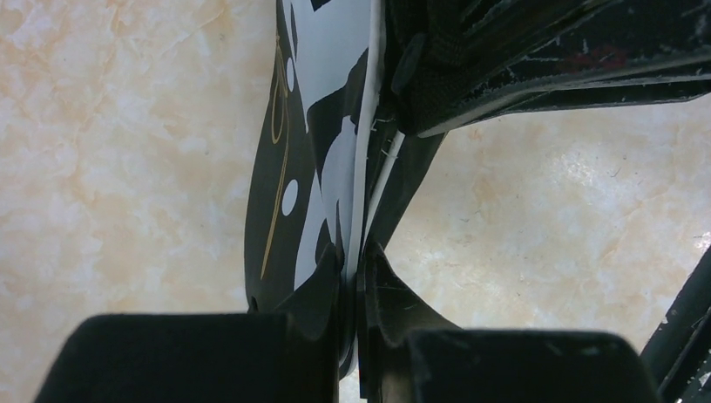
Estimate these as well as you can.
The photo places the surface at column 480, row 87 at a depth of 9.1cm.
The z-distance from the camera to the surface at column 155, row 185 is 33.1cm.
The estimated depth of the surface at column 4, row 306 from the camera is 34.0cm.
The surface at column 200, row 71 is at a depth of 32.8cm.
